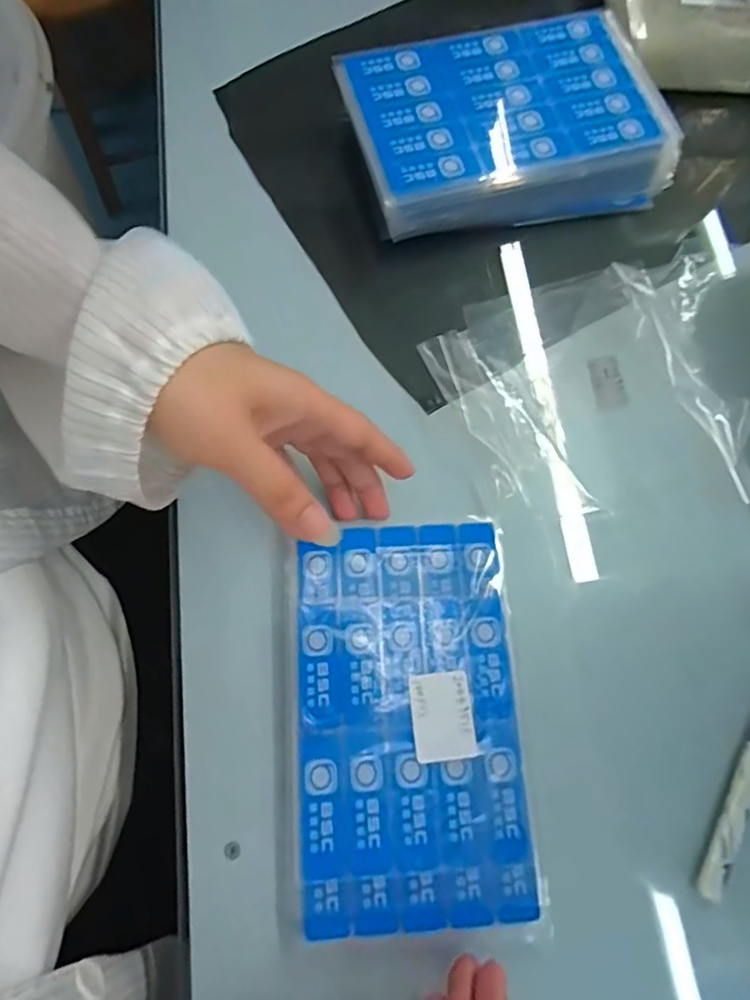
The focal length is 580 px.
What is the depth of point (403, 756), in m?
0.282
